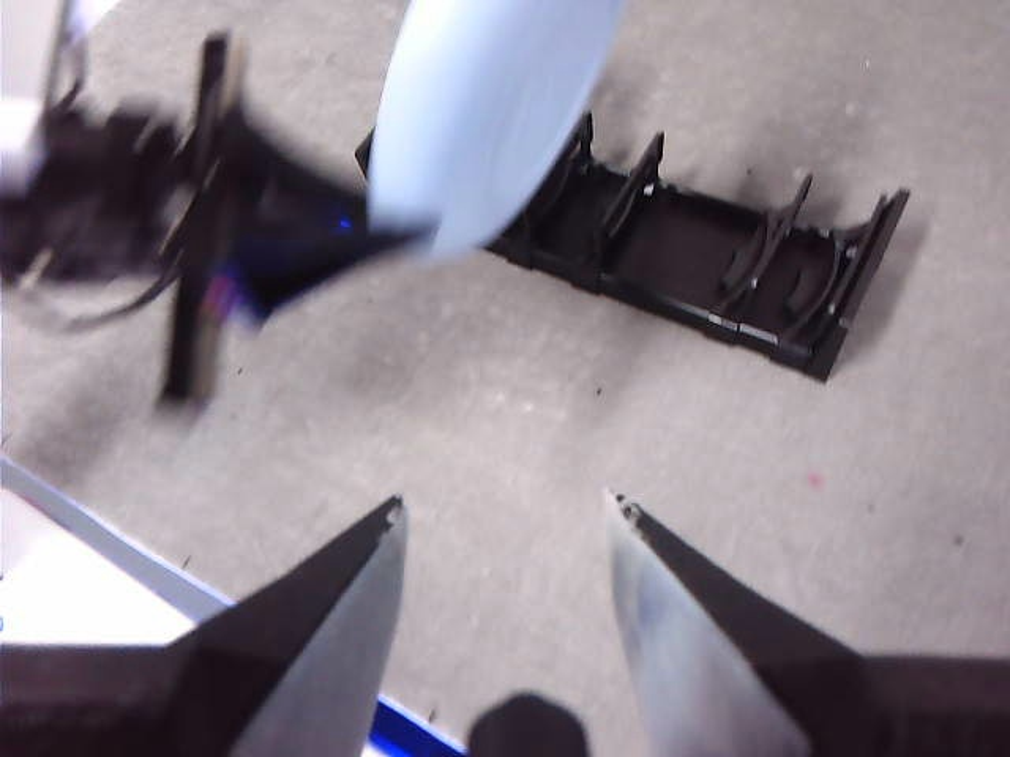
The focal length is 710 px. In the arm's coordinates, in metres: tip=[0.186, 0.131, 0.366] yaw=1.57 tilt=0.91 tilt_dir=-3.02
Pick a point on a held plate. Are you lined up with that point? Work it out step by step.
Held plate: pixel (482, 111)
Going straight down, the gripper lands at: (597, 707)
Offset right in the image ≈ -0.028 m
Offset up in the image ≈ 0.212 m
Image right, in the arm's axes = (cos(yaw), sin(yaw)) = (cos(1.57), sin(1.57)) = (0.001, 1.000)
Image up, in the arm's axes = (-sin(yaw), cos(yaw)) = (-1.000, 0.001)
Move = offset right * image right + offset up * image up = -0.028 * (0.001, 1.000) + 0.212 * (-1.000, 0.001) = (-0.212, -0.028) m
New position = tip + move = (0.186, 0.131) + (-0.212, -0.028) = (-0.026, 0.103) m
Length of the move = sqrt((-0.212)^2 + (-0.028)^2) = 0.214 m
Lined up (within 0.02 m)? 0.214 >= 0.02, so no
